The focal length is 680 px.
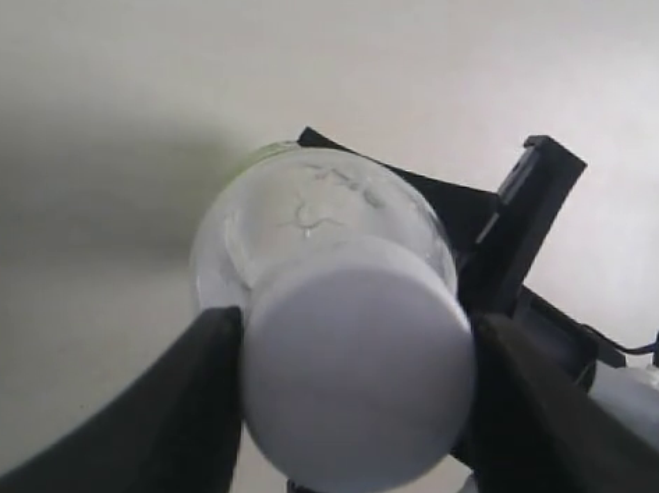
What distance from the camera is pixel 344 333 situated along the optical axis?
103 mm

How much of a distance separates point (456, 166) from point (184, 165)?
0.528 ft

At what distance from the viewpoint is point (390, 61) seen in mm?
361

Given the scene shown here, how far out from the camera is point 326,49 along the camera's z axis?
34.2 cm

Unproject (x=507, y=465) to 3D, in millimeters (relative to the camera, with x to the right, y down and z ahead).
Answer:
(24, 29, 95)

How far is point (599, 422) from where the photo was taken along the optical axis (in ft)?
0.27

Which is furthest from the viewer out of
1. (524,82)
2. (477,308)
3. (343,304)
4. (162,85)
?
(524,82)

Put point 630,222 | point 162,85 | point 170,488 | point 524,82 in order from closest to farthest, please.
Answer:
point 170,488 < point 162,85 < point 524,82 < point 630,222

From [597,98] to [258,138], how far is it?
0.24 metres

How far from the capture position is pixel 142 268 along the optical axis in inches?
12.74

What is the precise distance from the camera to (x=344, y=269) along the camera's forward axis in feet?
0.34

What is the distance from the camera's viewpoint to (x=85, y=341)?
0.32 metres

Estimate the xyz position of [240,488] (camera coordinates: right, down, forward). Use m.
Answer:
(-0.009, 0.023, 0.070)

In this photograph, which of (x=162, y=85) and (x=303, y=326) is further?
(x=162, y=85)

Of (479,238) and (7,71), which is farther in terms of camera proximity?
(7,71)

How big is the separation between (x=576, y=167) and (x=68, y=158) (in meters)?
0.21

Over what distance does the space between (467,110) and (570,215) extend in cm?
11.4

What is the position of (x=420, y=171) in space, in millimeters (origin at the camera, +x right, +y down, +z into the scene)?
(51, -42, 385)

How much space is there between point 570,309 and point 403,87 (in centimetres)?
20.4

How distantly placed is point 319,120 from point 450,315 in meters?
0.26

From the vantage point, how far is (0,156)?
0.28m

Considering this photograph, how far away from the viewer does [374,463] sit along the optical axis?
9.0cm

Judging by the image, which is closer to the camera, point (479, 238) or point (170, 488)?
point (170, 488)
